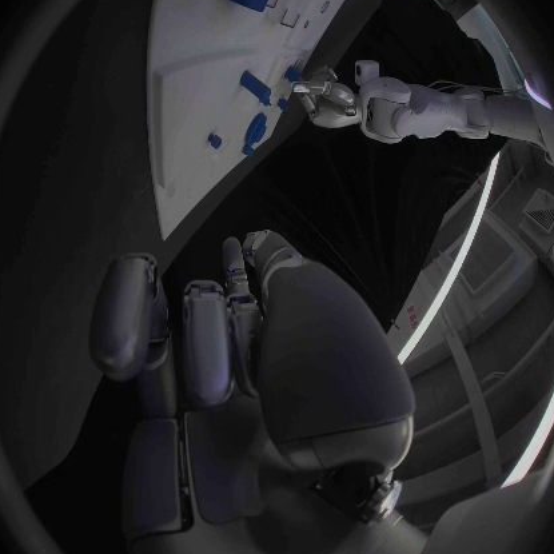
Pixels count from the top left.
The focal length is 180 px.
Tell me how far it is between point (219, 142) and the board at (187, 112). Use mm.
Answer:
65 mm
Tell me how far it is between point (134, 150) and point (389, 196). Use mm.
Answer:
1083 mm
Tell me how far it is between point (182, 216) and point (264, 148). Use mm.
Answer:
356 mm
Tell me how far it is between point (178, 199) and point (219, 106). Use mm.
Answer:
115 mm
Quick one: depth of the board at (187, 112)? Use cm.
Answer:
12.1 cm
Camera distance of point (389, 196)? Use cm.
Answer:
85.1 cm
